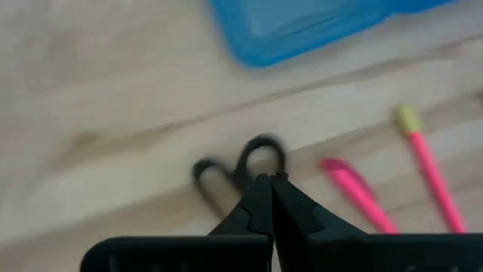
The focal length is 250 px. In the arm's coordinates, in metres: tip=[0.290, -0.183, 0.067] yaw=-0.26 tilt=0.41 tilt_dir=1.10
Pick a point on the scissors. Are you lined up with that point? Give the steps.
Scissors: pixel (241, 168)
Where the gripper would land: (249, 169)
Error right in the image: about -0.006 m
Error up in the image: about 0.002 m
Image right, in the arm's axes = (cos(yaw), sin(yaw)) = (cos(-0.26), sin(-0.26)) = (0.966, -0.257)
Image up, in the arm's axes = (-sin(yaw), cos(yaw)) = (0.257, 0.966)
Move = error right * image right + error up * image up = -0.006 * (0.966, -0.257) + 0.002 * (0.257, 0.966) = (-0.005, 0.003) m
Target = tip + move = (0.290, -0.183) + (-0.005, 0.003) = (0.285, -0.180) m
Length of the move = sqrt((-0.005)^2 + 0.003^2) = 0.006 m
Lined up (within 0.02 m)? 0.006 < 0.02, so yes
